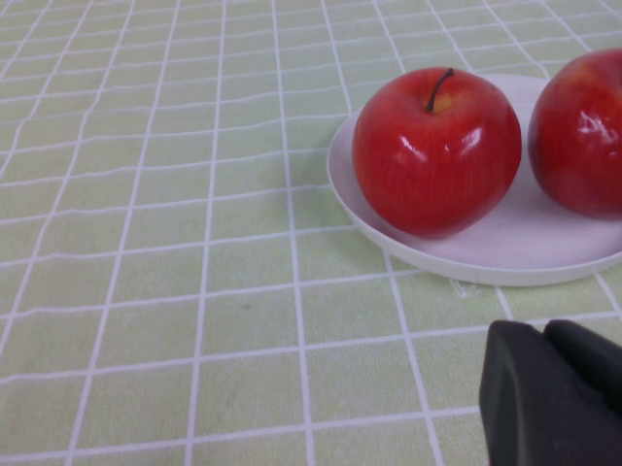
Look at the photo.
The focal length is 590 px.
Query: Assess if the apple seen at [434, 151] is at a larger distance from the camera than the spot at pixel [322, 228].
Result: nope
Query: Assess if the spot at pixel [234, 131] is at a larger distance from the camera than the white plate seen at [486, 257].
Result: yep
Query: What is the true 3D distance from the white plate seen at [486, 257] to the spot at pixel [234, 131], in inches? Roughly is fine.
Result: approximately 8in
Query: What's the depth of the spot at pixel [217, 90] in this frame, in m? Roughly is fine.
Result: approximately 0.46m
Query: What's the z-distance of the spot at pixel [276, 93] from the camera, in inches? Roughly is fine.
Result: approximately 18in
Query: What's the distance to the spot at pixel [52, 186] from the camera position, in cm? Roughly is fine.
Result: approximately 38cm
